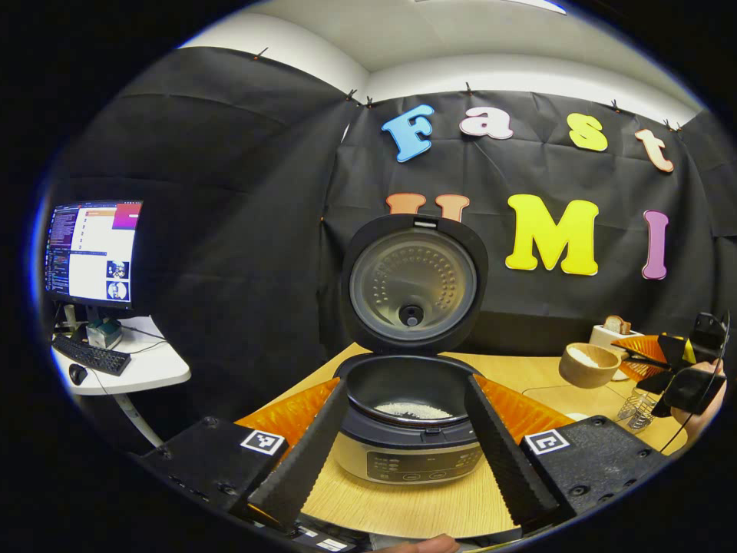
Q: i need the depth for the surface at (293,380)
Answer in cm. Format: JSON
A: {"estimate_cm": 100.9}
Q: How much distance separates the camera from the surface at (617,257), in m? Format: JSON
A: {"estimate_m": 0.508}
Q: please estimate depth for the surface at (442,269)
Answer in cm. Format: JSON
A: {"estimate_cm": 35.8}
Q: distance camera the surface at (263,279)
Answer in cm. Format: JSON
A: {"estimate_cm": 90.3}
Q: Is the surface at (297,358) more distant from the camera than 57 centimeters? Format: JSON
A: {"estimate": true}
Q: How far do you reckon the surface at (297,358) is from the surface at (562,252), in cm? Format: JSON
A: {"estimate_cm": 117.0}
